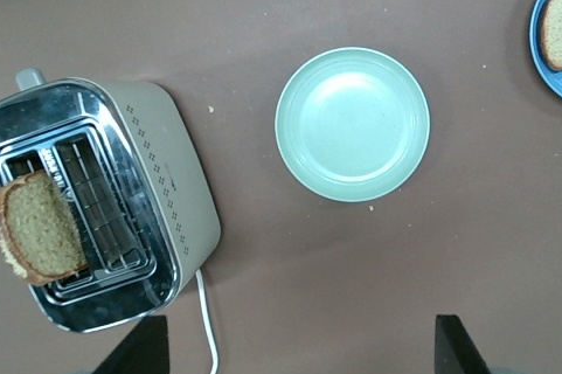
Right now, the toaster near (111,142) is 341 mm from the gripper tips.
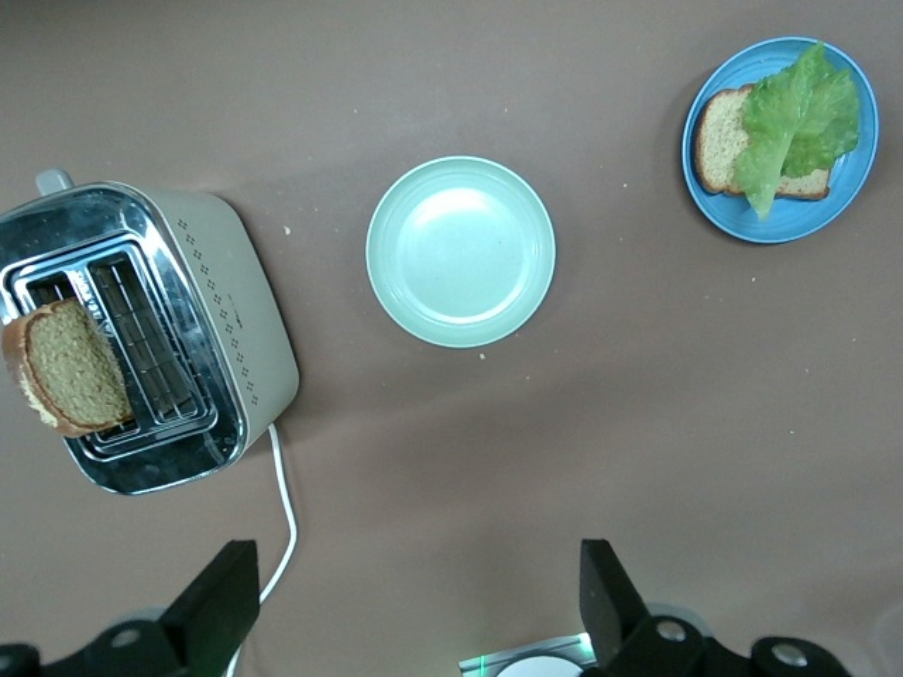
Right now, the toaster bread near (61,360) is 384 mm from the gripper tips.
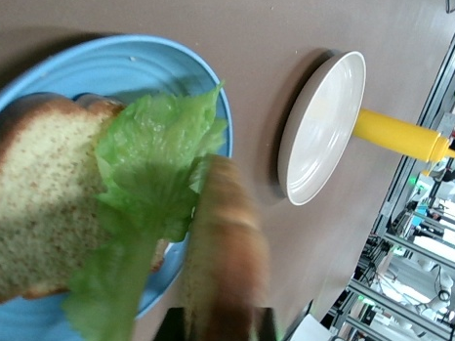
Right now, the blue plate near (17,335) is 122 mm from the gripper tips.
